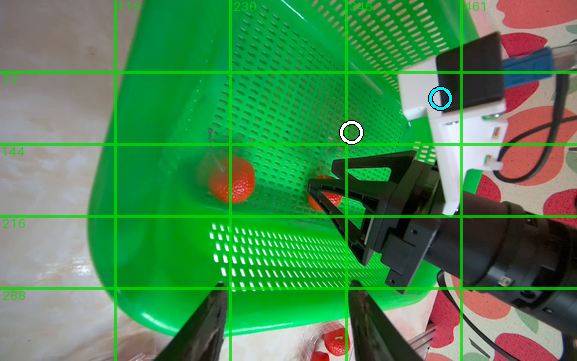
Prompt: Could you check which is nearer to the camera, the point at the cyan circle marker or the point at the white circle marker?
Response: The point at the cyan circle marker

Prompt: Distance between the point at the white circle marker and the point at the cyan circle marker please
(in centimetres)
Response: 16.1cm

